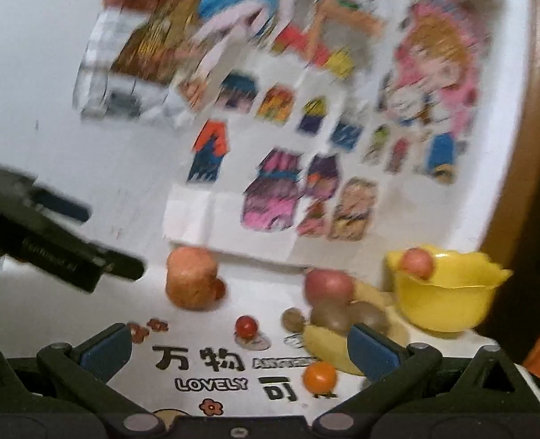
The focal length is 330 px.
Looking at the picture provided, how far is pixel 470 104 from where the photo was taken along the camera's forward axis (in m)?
0.547

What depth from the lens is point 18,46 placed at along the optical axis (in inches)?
10.07

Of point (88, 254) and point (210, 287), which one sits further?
point (210, 287)

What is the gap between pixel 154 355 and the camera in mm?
262

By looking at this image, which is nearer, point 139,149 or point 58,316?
point 58,316

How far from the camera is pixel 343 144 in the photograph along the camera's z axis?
46.3cm

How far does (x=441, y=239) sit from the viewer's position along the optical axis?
0.645m

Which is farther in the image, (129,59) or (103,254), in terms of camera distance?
(129,59)

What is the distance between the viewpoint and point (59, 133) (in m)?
0.315

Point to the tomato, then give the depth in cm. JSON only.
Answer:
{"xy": [246, 325], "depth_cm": 33.2}

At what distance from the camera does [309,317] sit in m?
0.380

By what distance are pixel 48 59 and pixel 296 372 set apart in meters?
0.430

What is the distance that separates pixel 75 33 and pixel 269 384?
1.370ft

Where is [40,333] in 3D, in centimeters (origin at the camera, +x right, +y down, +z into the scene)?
(-19.7, 9.6, 22.6)

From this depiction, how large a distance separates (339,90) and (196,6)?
216mm

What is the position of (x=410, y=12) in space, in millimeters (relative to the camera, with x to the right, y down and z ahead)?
(234, -336, 430)

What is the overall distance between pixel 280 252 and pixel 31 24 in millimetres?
443

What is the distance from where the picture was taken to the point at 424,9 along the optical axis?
1.430 ft
